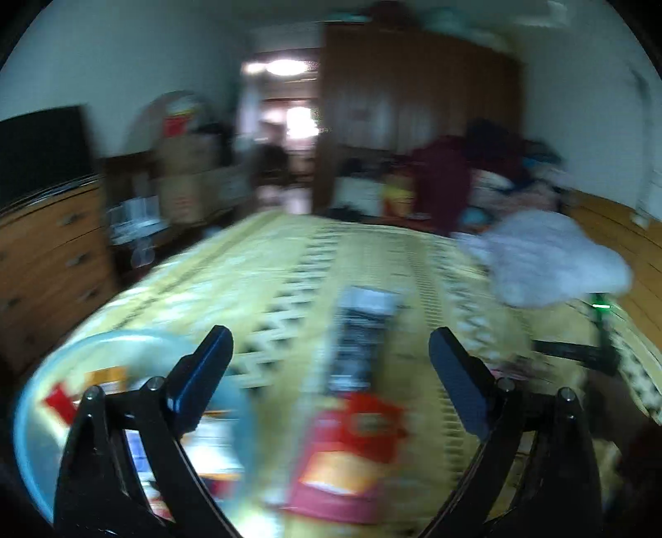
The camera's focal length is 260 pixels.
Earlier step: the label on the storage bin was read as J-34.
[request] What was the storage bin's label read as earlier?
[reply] J-34
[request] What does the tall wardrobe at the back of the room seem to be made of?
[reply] It seems to be made of brown wood.
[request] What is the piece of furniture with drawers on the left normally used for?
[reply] It is normally used for storing clothes and other belongings.
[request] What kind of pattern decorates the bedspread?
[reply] It has bands of pale zigzag or stepped geometric shapes.
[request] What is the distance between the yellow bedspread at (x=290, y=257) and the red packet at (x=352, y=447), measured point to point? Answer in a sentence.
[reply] That's roughly 73.1 cm.
